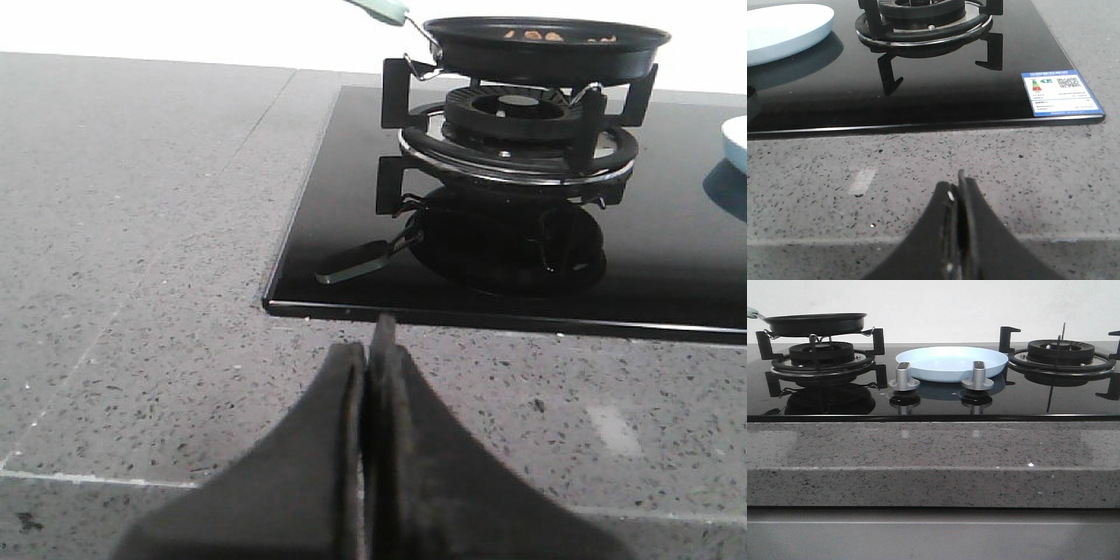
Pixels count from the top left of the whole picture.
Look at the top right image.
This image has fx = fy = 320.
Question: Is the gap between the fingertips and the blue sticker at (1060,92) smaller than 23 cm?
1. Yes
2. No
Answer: 1

